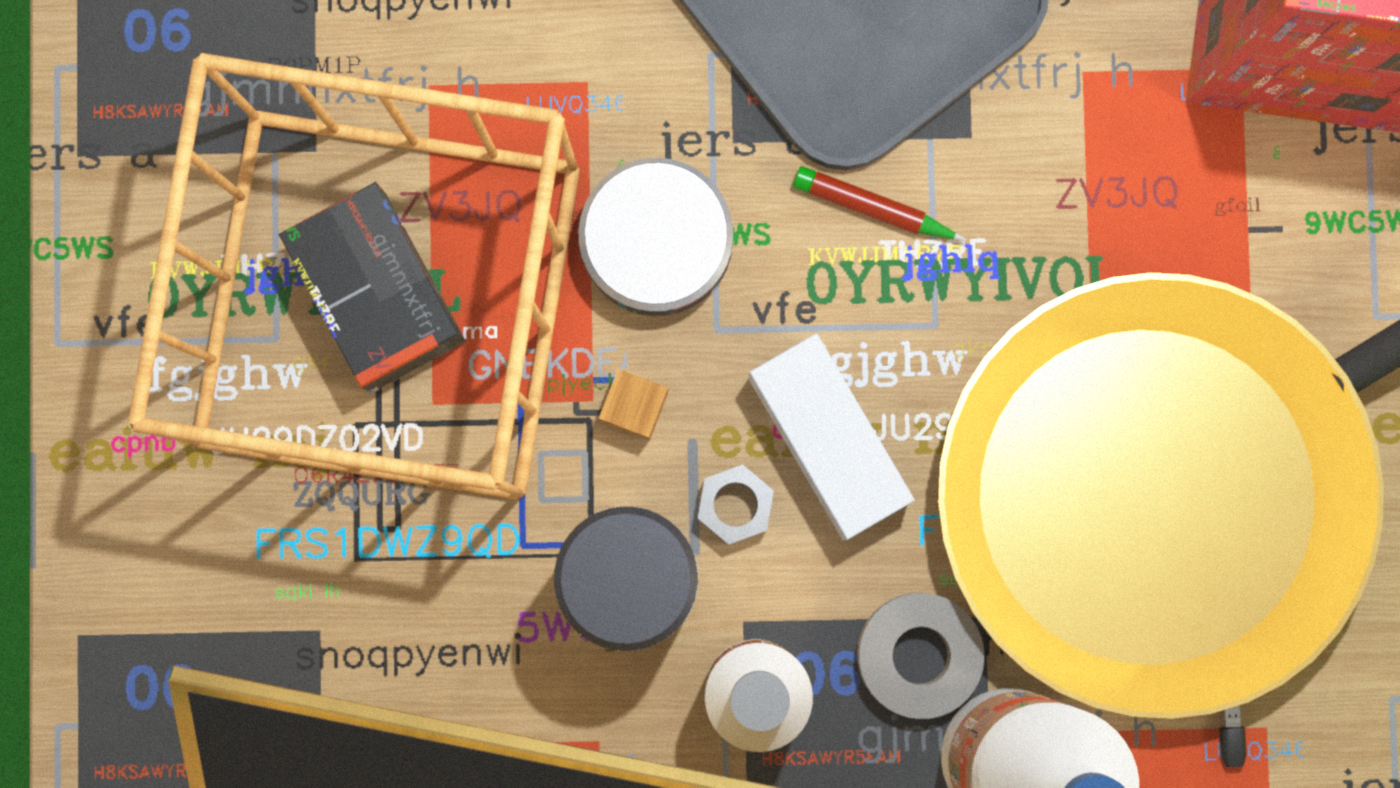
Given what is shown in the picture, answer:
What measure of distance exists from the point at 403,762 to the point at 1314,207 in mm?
595

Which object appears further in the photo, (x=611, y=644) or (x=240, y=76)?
(x=240, y=76)

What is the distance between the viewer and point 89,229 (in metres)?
1.349

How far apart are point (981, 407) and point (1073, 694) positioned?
163 mm

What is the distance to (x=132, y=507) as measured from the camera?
133.7cm

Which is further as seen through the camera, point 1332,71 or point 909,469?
point 909,469

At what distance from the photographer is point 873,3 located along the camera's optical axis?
1.355 m

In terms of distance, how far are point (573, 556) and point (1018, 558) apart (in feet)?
0.864

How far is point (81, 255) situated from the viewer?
1348 millimetres

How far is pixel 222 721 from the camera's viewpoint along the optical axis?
1.165m

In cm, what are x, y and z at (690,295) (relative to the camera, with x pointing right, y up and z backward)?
(-0.5, 5.4, -131.1)

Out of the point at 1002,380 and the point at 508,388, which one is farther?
the point at 1002,380

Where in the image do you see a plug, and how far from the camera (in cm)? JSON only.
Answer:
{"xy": [1232, 739], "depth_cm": 131.6}

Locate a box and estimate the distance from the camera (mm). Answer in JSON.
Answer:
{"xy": [372, 288], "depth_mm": 1301}

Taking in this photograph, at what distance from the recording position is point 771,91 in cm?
135.1

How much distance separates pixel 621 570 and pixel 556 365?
16.4cm

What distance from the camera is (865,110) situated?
4.429 feet

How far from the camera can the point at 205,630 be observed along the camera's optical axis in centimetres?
133.2

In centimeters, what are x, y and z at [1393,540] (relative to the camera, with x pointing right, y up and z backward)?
(38.6, -8.2, -133.4)
